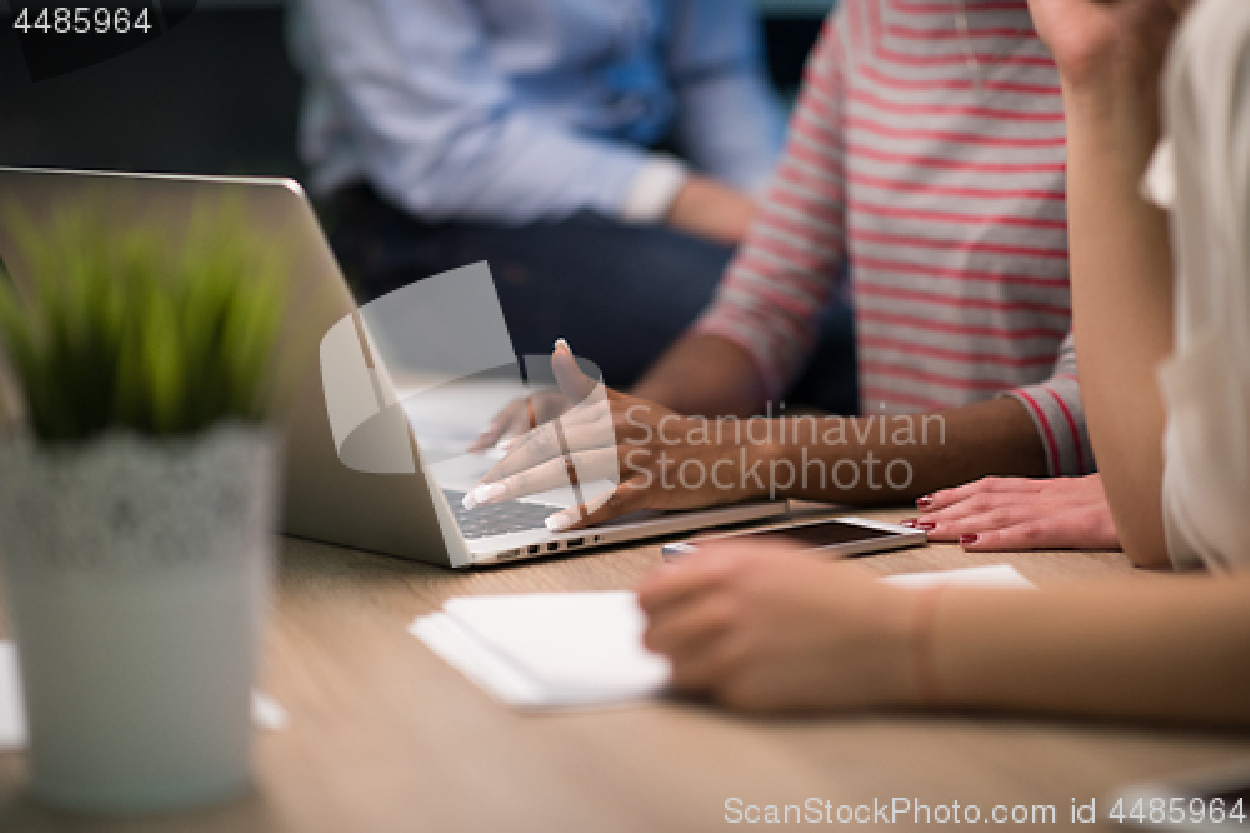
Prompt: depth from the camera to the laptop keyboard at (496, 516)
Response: 118.5 centimetres.

